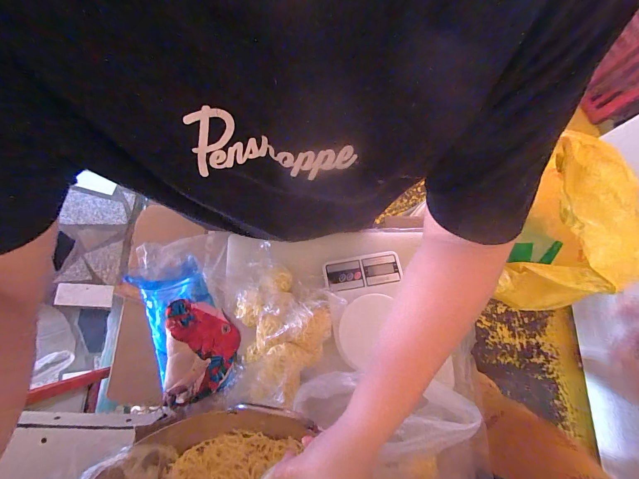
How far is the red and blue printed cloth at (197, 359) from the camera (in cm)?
54.9
